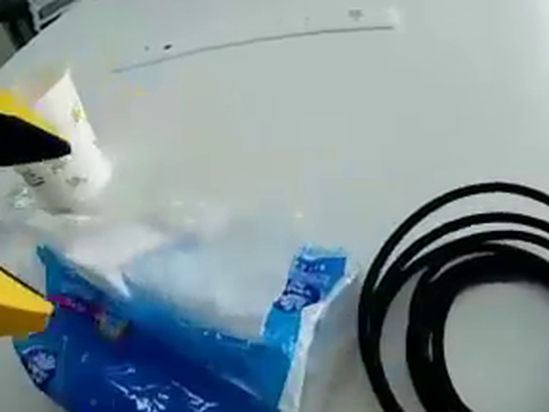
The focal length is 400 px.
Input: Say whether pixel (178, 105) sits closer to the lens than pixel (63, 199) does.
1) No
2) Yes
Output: 1) No
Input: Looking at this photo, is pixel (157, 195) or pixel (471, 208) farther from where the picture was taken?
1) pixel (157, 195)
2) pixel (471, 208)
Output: 1) pixel (157, 195)
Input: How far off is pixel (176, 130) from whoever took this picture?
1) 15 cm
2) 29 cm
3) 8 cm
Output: 2) 29 cm
